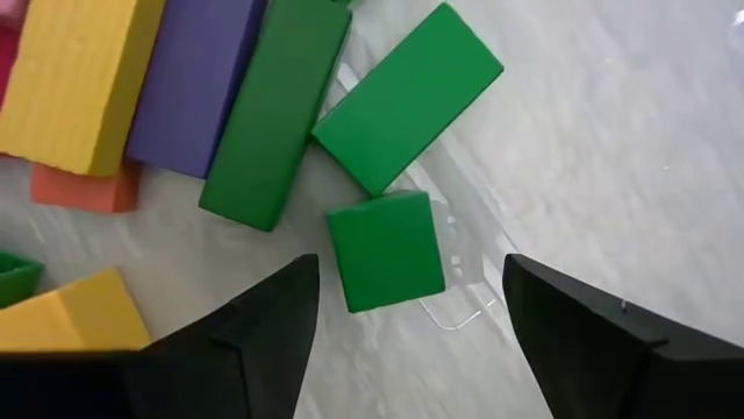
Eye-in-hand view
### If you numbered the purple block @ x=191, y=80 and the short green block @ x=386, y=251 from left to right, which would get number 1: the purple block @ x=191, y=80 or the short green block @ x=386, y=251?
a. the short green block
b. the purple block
b

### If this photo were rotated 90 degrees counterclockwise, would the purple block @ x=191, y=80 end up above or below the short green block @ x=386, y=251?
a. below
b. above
a

